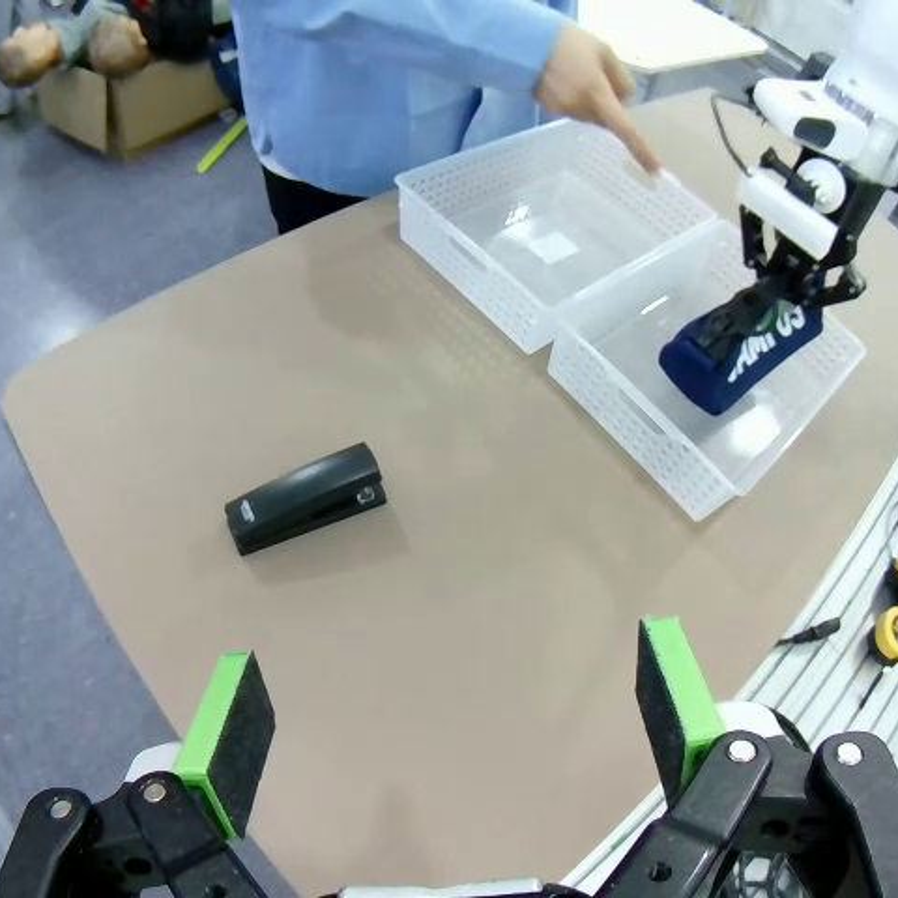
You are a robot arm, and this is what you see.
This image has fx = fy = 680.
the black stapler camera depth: 479 millimeters.
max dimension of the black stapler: 114 millimeters.
